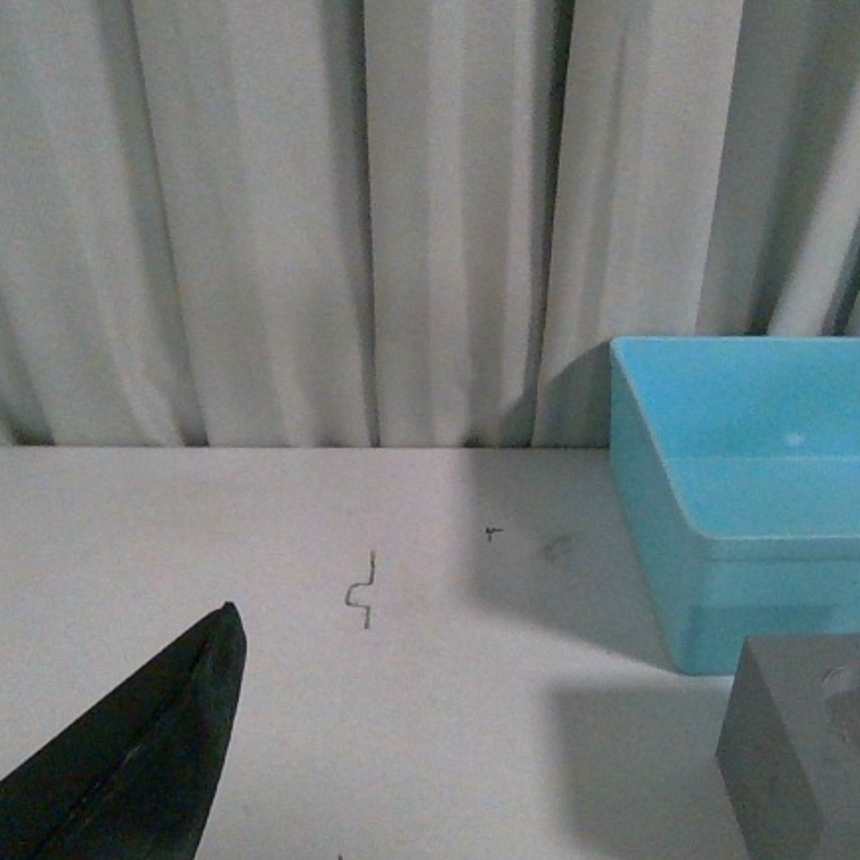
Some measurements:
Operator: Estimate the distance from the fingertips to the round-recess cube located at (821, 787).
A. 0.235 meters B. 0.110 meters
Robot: A. 0.235 meters
